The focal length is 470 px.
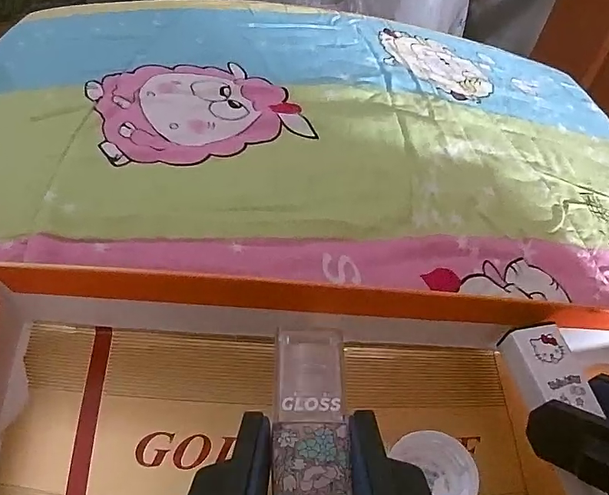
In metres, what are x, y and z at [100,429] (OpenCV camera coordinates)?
(-0.064, 0.055, 0.129)

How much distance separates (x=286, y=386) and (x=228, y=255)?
7.9cm

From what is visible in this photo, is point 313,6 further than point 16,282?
Yes

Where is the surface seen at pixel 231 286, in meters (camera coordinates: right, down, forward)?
(-0.022, 0.012, 0.140)

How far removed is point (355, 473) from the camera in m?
0.10

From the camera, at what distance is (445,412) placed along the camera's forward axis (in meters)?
0.15

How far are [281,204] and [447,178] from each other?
0.09m

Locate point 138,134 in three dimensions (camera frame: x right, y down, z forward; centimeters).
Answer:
(-8.5, -6.0, 23.0)

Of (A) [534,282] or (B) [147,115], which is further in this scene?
(B) [147,115]

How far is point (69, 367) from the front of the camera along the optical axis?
141mm

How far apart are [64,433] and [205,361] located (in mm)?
53

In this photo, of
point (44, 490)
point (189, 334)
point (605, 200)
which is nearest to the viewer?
point (44, 490)

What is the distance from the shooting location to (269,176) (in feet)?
0.72

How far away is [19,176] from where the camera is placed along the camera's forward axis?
0.654 ft

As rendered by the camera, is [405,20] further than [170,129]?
Yes

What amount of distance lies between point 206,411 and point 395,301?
7.0cm

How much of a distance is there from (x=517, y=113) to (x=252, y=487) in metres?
0.33

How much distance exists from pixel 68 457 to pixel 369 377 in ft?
0.34

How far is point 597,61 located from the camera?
646mm

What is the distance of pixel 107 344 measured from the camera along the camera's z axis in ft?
0.49

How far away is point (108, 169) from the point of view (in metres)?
0.21

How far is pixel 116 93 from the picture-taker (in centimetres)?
25.3

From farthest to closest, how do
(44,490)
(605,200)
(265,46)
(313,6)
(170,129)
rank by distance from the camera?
(313,6) → (265,46) → (605,200) → (170,129) → (44,490)
